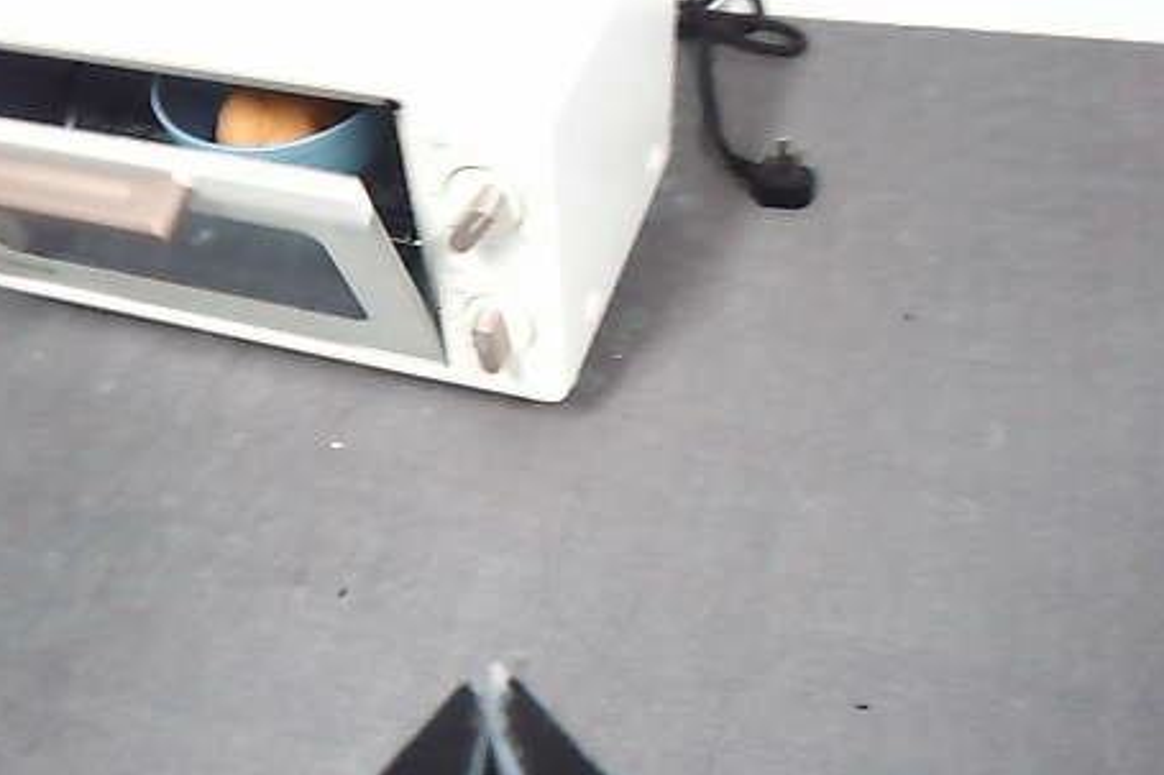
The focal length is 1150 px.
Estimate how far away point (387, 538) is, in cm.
58.1
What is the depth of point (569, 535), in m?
0.574
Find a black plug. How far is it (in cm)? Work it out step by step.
Position in the image: (781, 182)
Opposite edges: (761, 158), (804, 206)
Span in the image = √((804 − 761)² + (206 − 158)²) = 64 px
Actual span ≈ 3.9 cm
Distance from the camera = focal length × actual span ÷ span in the image = 1150 × 3.9 ÷ 64 = 70.1 cm
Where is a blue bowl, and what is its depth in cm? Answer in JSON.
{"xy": [185, 106], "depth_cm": 57.3}
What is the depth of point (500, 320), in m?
0.547
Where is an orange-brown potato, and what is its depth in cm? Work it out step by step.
Position in the image: (254, 118)
Opposite edges: (218, 117), (338, 117)
Span in the image = 338 − 218 = 120 px
Actual span ≈ 5.7 cm
Distance from the camera = focal length × actual span ÷ span in the image = 1150 × 5.7 ÷ 120 = 54.6 cm
